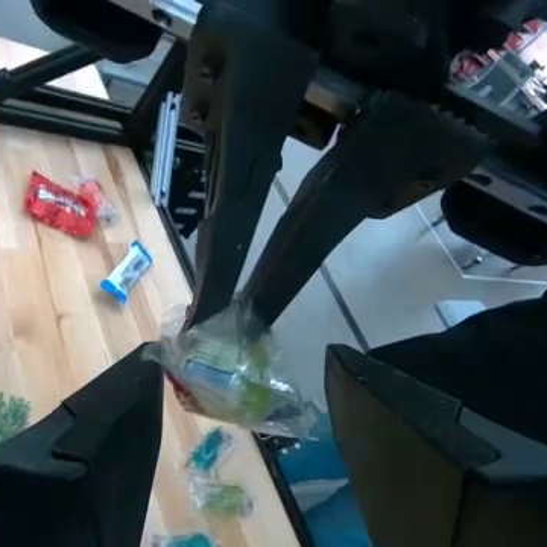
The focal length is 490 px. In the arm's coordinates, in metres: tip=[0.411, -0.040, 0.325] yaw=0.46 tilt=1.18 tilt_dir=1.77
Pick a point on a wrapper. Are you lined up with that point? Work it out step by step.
Wrapper: at (228, 373)
Spot straight below the gripper: (247, 363)
Error right in the picture ≈ -0.004 m
Error up in the picture ≈ -0.003 m
Picture right, in the arm's axes = (cos(yaw), sin(yaw)) = (cos(0.46), sin(0.46)) = (0.896, 0.444)
Picture up, in the arm's axes = (-sin(yaw), cos(yaw)) = (-0.444, 0.896)
Move = error right × picture right + error up × picture up = -0.004 × (0.896, 0.444) + (-0.003) × (-0.444, 0.896) = (-0.002, -0.004) m
New position = tip + move = (0.411, -0.040) + (-0.002, -0.004) = (0.409, -0.044) m
Length of the move = √((-0.002)² + (-0.004)²) = 0.004 m
Lined up (within 0.02 m)? 0.004 < 0.02, so yes
